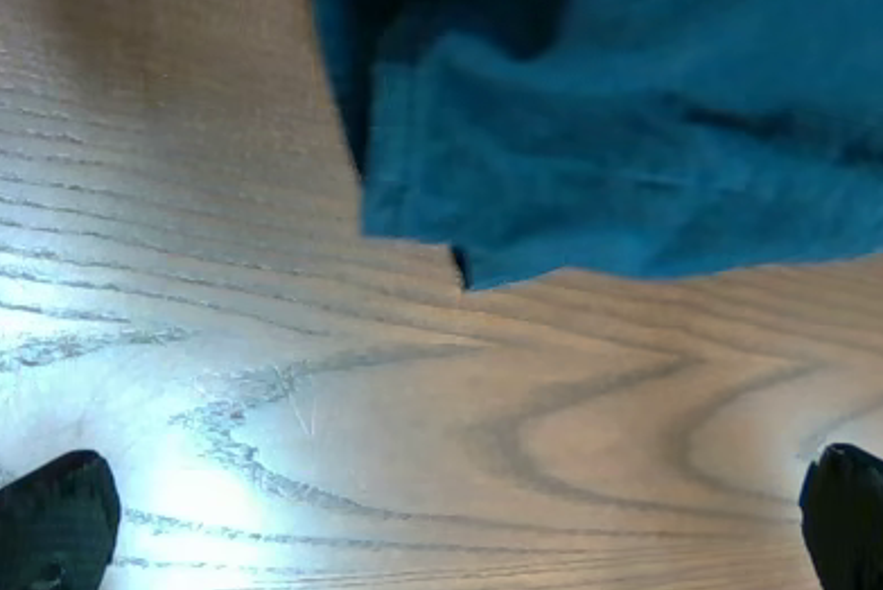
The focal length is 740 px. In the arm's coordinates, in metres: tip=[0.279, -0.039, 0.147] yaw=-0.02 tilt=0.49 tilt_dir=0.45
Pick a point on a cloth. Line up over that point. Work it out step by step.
Cloth: pixel (719, 46)
Where the gripper would land: (245, 221)
Error right in the picture ~ 0.182 m
Error up in the picture ~ 0.056 m
Picture right, in the arm's axes = (cos(yaw), sin(yaw)) = (cos(-0.02), sin(-0.02)) = (1.000, -0.020)
Picture up, in the arm's axes = (-sin(yaw), cos(yaw)) = (0.020, 1.000)
Move = error right * picture right + error up * picture up = 0.182 * (1.000, -0.020) + 0.056 * (0.020, 1.000) = (0.183, 0.052) m
Target = tip + move = (0.279, -0.039) + (0.183, 0.052) = (0.462, 0.013) m
Length of the move = sqrt(0.183**2 + 0.052**2) = 0.190 m
Lined up already (within 0.02 m)? 0.190 >= 0.02, so no
